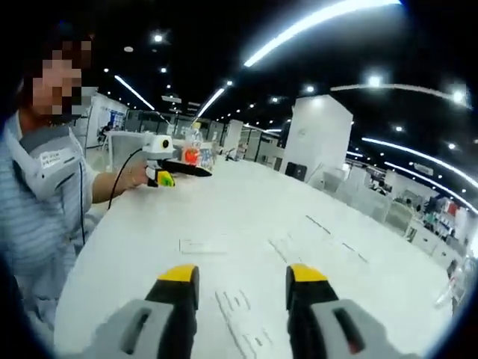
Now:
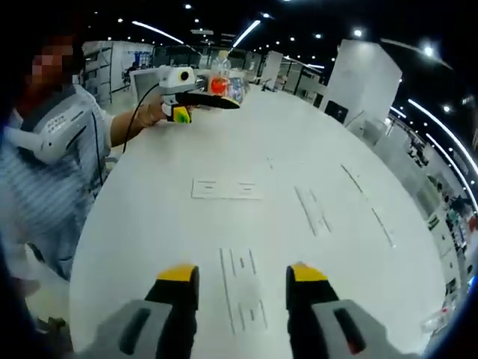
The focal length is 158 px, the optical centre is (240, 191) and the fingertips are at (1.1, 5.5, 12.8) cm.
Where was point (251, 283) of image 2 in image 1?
[248, 317]
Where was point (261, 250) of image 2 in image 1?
[252, 290]
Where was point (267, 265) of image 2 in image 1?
[259, 302]
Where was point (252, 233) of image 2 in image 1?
[239, 278]
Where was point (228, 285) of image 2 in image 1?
[230, 321]
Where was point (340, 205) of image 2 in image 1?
[312, 246]
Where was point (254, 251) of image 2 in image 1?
[245, 291]
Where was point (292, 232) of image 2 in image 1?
[274, 273]
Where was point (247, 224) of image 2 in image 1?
[234, 271]
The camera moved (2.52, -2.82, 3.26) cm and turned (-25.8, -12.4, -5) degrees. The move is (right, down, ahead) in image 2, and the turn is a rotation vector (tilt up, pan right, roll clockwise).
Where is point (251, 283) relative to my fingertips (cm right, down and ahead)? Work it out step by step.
Same point in image 1: (248, 317)
Lens distortion: too large to triangulate
Estimated depth ≈ 15.2 cm
Right of the camera ≈ 1.2 cm
Down from the camera ≈ 10.0 cm
From the fingertips = (right, down, depth) - fingertips = (1.2, 10.0, 15.2) - (1.1, 5.5, 12.8) = (0.1, 4.5, 2.4) cm
Between the fingers? no
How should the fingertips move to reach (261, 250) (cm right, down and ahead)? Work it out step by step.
Same point in image 1: (252, 290)
Lens distortion: too large to triangulate
Estimated depth ≈ 18.3 cm
Right of the camera ≈ 2.6 cm
Down from the camera ≈ 7.2 cm
From the fingertips = (right, down, depth) - fingertips = (2.6, 7.2, 18.3) - (1.1, 5.5, 12.8) = (1.5, 1.7, 5.5) cm
Between the fingers? no
